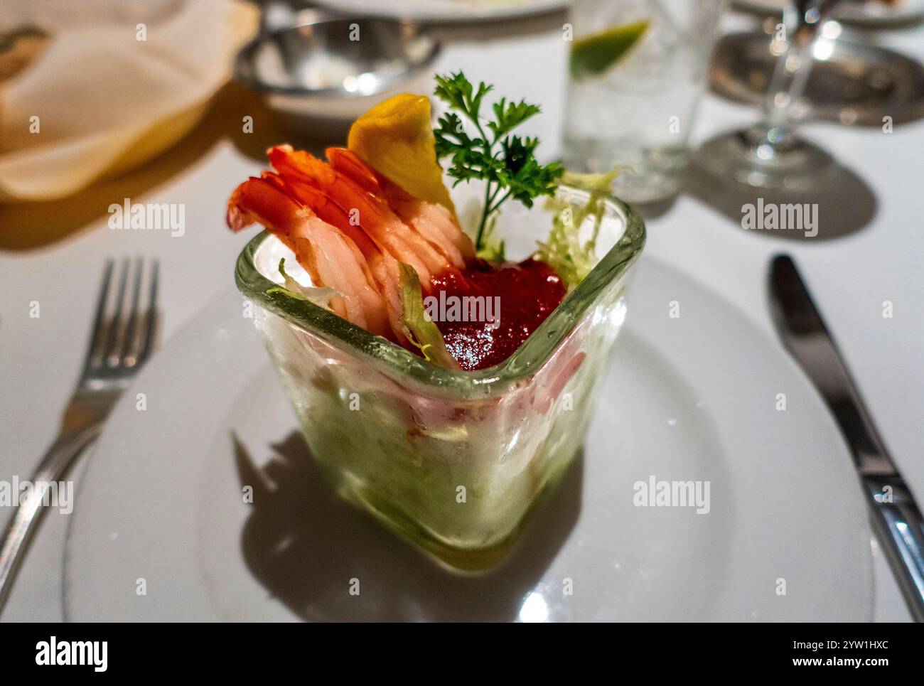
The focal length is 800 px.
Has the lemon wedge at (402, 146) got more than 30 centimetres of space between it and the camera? No
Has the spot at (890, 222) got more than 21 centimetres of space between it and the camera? Yes
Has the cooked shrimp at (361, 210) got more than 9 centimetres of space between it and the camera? Yes
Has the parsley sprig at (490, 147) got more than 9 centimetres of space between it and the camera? Yes
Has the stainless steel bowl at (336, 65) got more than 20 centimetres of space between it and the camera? Yes
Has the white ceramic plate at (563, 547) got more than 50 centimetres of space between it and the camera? No
